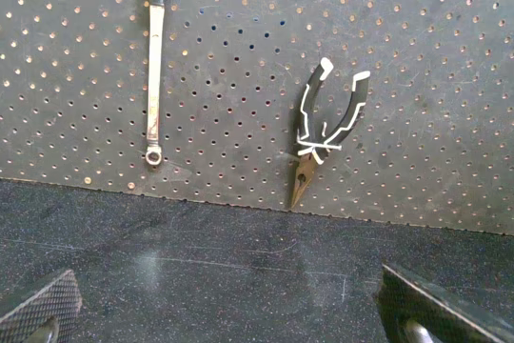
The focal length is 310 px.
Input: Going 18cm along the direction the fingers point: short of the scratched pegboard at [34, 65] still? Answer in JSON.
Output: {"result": true}
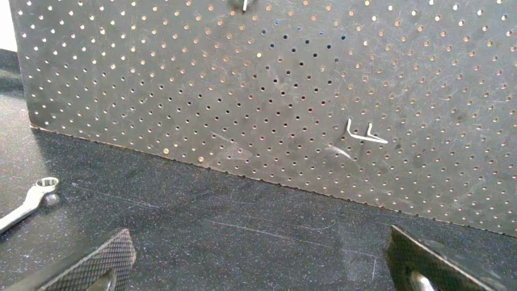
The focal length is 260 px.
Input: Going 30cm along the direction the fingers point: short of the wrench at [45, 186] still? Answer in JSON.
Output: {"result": false}
